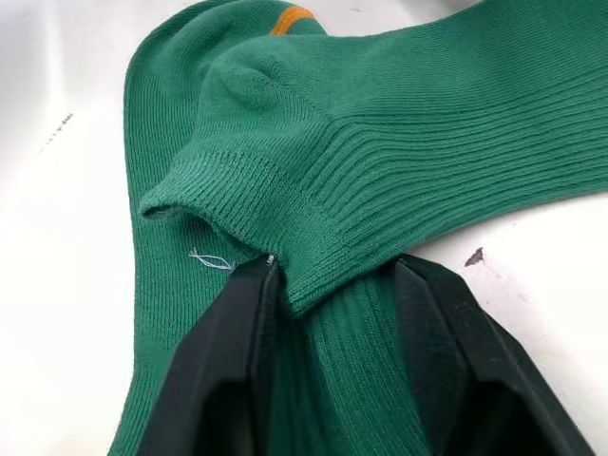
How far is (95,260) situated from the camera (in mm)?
113

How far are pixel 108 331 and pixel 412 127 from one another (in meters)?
0.103

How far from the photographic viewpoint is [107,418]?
0.093 meters

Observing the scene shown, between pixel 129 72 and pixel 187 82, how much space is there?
0.071ft

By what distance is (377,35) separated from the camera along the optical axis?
0.437 ft

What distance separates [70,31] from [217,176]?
5.26 inches

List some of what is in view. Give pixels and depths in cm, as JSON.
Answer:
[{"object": "green socks", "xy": [399, 123], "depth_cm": 10.7}]

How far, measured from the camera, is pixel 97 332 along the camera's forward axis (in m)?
0.103

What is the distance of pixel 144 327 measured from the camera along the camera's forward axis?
0.096 metres

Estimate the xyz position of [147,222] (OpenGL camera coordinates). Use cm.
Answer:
(-4.5, 0.1, -10.8)

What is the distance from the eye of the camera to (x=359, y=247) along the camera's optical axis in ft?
0.295

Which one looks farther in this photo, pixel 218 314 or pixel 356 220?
pixel 356 220

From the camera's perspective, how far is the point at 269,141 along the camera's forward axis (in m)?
0.100

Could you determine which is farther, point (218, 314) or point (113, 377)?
point (113, 377)

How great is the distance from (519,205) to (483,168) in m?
0.014

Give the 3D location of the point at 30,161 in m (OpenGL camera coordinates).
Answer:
(-0.100, 0.023, -0.134)

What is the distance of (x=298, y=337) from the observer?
0.087 metres
